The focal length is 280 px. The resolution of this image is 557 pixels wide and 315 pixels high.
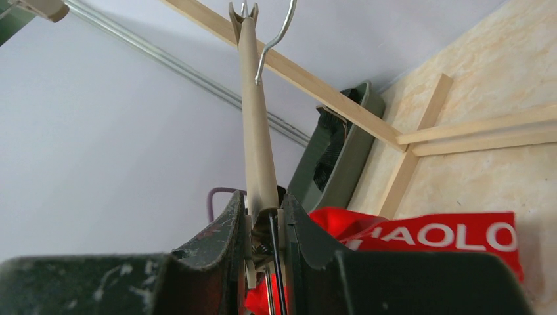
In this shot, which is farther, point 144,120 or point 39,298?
point 144,120

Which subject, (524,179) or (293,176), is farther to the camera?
(293,176)

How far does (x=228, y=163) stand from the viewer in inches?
35.21

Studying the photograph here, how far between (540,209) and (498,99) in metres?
0.162

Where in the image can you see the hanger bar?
[256,118]

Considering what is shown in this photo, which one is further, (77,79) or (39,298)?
(77,79)

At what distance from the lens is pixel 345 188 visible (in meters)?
0.543

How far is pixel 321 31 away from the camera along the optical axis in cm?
62.3

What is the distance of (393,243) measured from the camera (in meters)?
0.194

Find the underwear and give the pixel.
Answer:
(446,237)

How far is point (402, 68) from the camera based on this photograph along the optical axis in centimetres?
62.0

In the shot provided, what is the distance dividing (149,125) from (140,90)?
11.4 centimetres

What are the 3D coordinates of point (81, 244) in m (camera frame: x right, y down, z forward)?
(-0.496, 0.214, 0.707)

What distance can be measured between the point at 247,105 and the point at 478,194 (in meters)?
0.274

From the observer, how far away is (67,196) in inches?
28.51

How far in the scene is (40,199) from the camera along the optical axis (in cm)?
70.3

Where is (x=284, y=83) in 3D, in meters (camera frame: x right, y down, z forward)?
(0.017, -0.218, 0.818)

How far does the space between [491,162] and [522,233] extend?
9.1cm

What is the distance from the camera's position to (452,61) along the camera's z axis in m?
0.477
